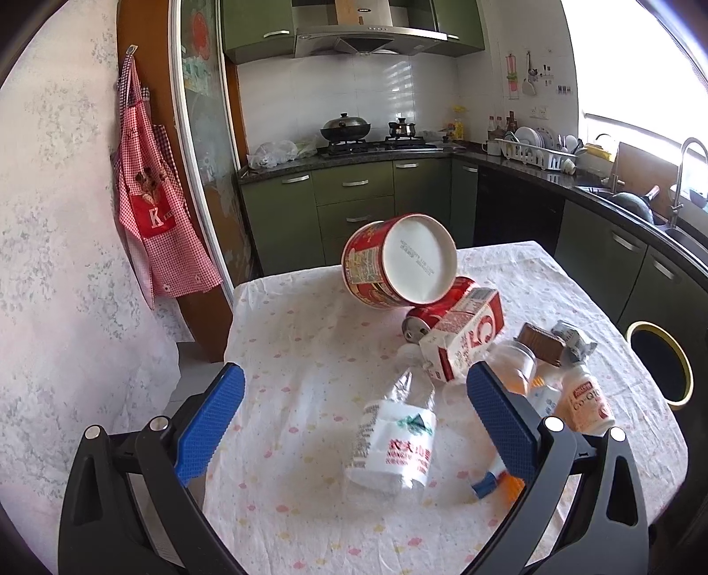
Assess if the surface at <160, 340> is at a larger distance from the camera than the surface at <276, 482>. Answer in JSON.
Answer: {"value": true}
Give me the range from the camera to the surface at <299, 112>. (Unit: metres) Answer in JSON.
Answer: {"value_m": 1.593}
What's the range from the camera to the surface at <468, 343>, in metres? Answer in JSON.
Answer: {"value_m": 0.256}
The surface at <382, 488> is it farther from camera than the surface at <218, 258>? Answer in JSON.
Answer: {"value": false}
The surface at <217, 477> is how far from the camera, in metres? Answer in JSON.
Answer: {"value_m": 0.203}
